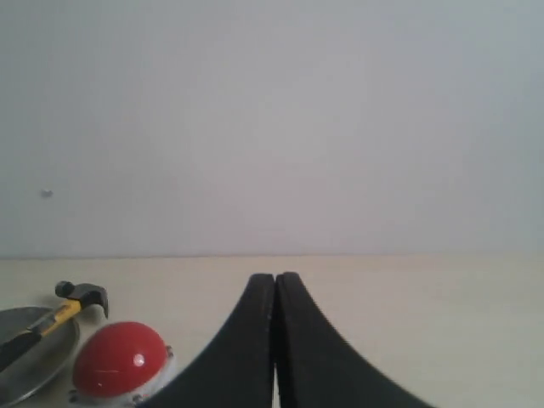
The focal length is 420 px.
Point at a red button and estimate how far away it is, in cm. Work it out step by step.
Position in the image: (123, 356)
Edges: (102, 329), (132, 390)
Apparent size = sqrt((132 - 102)^2 + (390 - 329)^2) = 68 px
Actual size ≈ 7.0 cm
Depth = focal length * actual size / apparent size = 420 * 7.0 / 68 = 43.2 cm
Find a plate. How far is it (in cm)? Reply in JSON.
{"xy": [42, 363], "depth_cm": 48.9}
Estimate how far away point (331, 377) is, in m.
0.07
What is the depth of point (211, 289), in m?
0.62
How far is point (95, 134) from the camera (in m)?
0.67
